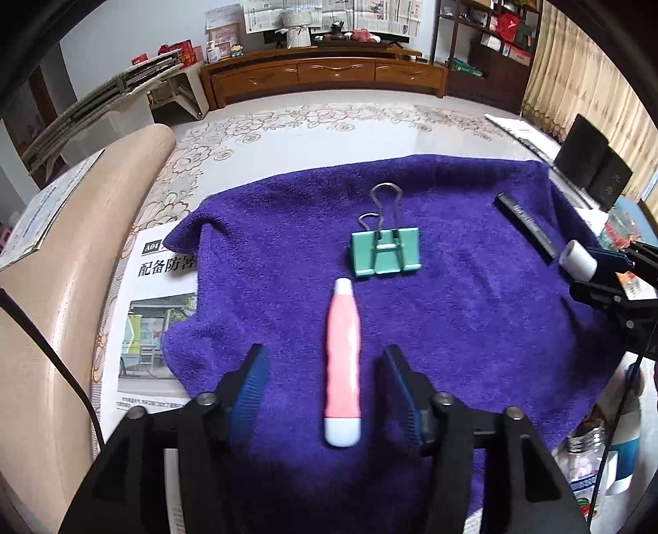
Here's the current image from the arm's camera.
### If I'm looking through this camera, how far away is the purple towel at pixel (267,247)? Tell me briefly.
That's 15.1 cm.

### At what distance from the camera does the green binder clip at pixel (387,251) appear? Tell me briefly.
14.6 cm.

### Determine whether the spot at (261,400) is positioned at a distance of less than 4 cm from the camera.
nope

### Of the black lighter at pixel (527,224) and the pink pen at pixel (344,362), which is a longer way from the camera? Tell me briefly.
I think the black lighter.

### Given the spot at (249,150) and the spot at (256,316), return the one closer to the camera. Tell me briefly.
It's the spot at (256,316).

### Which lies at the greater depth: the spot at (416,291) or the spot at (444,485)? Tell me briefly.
The spot at (416,291), by depth.

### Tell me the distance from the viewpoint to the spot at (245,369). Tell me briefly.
I'd estimate 9.3 cm.

